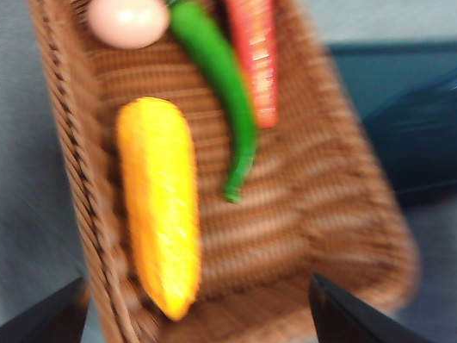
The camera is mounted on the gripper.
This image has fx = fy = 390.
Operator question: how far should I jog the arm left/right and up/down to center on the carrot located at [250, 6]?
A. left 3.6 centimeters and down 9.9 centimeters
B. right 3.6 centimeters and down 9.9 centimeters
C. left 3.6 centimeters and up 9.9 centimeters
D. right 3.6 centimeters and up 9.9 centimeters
D
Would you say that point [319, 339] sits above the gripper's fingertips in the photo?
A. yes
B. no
B
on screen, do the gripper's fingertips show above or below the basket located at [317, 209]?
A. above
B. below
B
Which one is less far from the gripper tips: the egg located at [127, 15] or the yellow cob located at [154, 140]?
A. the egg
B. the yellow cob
B
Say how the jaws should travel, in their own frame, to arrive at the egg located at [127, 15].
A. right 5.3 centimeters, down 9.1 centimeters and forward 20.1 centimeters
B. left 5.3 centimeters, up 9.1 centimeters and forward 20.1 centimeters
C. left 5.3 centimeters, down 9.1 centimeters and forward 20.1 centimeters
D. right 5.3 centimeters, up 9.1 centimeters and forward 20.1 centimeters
B
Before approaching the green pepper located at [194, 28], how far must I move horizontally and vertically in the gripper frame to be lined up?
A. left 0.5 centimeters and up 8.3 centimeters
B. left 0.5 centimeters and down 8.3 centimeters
A
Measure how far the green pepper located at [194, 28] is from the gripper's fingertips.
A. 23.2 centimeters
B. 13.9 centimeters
A
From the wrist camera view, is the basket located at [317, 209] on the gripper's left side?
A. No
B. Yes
A
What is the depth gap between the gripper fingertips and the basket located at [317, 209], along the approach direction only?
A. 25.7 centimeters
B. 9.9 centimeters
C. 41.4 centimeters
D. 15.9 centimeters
D
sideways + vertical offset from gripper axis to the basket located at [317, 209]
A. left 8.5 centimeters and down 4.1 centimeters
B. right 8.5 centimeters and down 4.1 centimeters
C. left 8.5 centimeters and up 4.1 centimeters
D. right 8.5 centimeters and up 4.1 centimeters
B
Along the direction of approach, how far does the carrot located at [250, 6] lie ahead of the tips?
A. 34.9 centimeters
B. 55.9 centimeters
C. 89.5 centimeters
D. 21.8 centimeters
D
